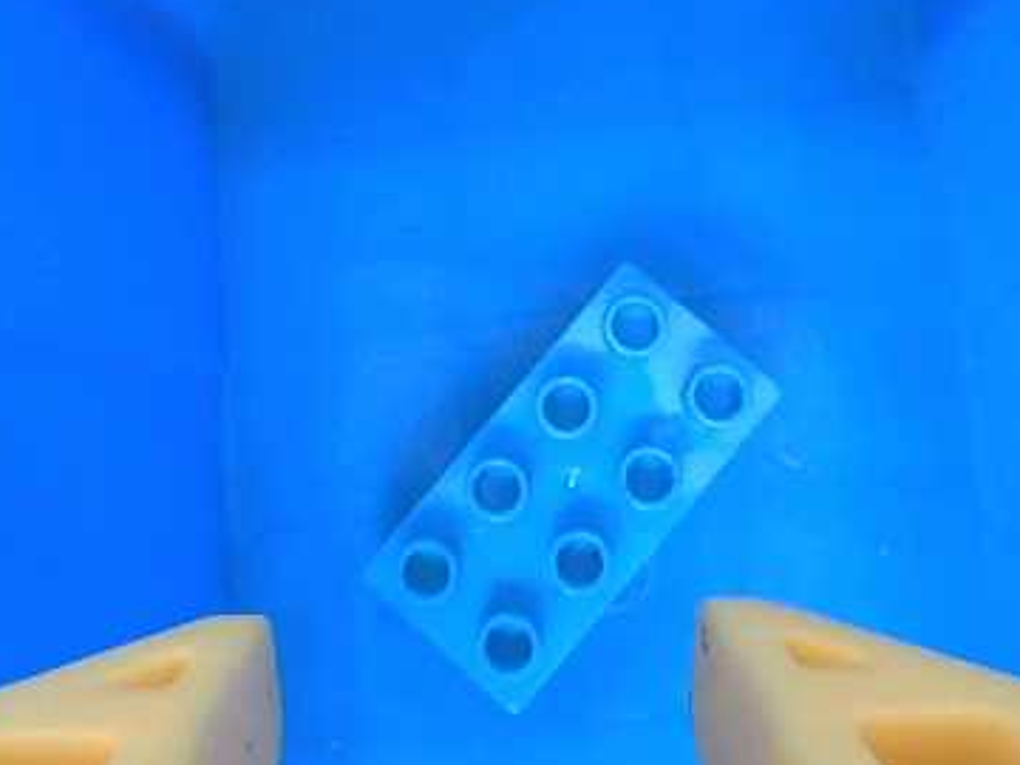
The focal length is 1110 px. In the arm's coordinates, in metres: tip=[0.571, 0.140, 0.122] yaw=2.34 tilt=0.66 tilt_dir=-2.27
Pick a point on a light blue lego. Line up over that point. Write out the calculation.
Light blue lego: pixel (616, 434)
Where the gripper would land: (521, 586)
Gap right in the image ≈ 0.015 m
Gap up in the image ≈ 0.021 m
Image right, in the arm's axes = (cos(yaw), sin(yaw)) = (cos(2.34), sin(2.34)) = (-0.696, 0.718)
Image up, in the arm's axes = (-sin(yaw), cos(yaw)) = (-0.718, -0.696)
Move = gap right * image right + gap up * image up = 0.015 * (-0.696, 0.718) + 0.021 * (-0.718, -0.696) = (-0.026, -0.004) m
New position = tip + move = (0.571, 0.140) + (-0.026, -0.004) = (0.545, 0.136) m
Distance to move = sqrt((-0.026)^2 + (-0.004)^2) = 0.026 m
Lined up before moving (within 0.02 m)? 0.026 >= 0.02, so no
